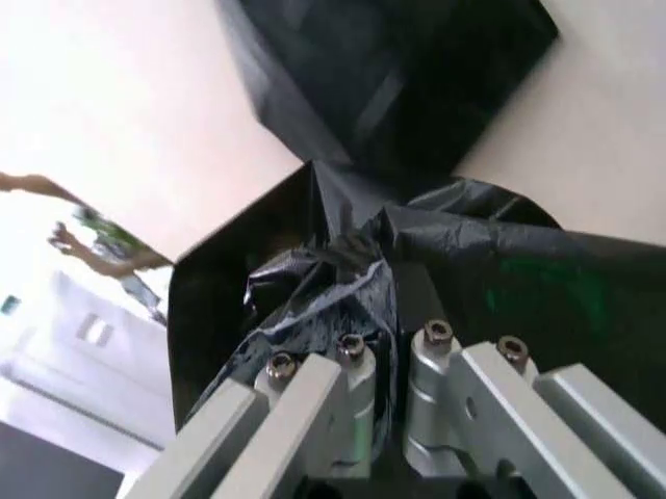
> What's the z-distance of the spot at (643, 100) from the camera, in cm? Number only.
38.2
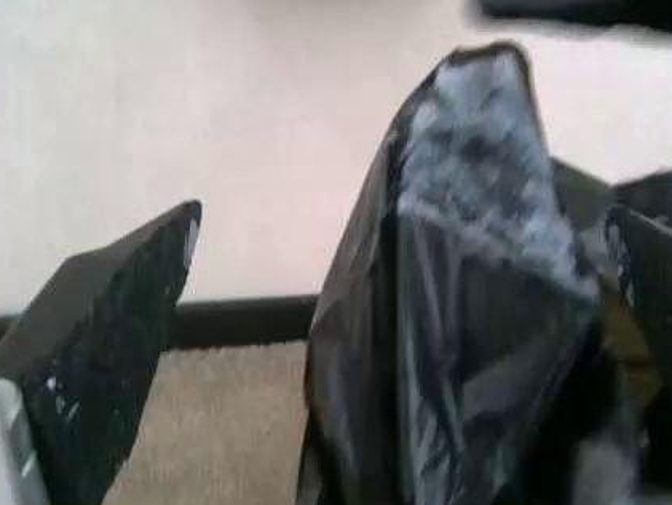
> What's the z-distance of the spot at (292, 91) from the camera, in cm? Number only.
52.5
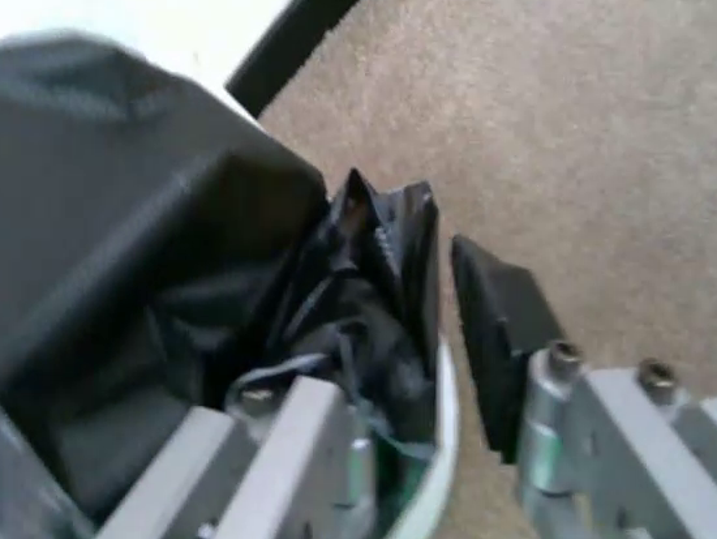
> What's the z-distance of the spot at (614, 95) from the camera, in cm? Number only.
29.9
